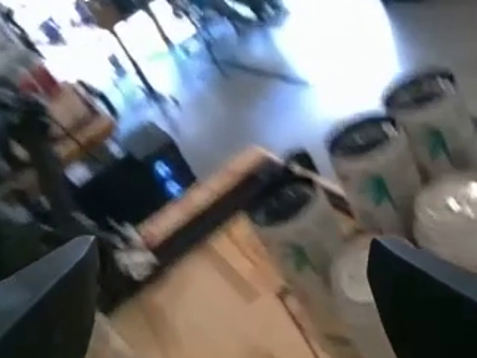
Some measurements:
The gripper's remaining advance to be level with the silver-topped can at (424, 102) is 0.222 m.
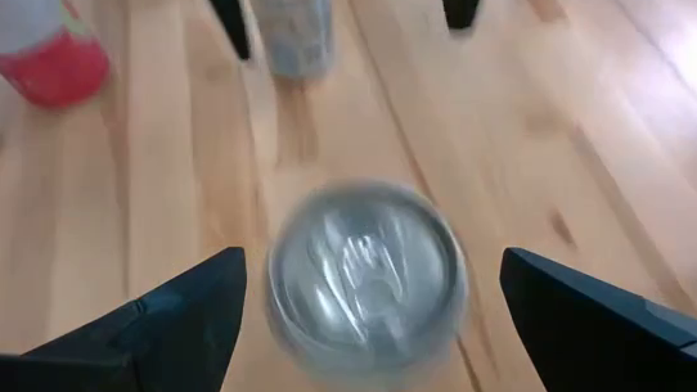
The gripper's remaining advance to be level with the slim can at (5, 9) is 0.172 m.
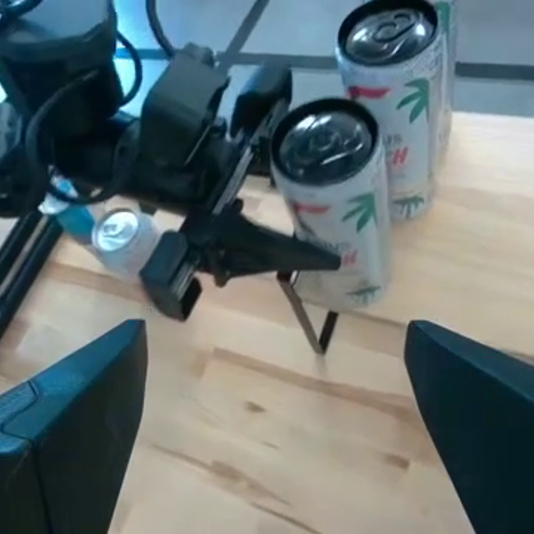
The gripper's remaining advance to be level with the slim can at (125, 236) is 0.378 m.
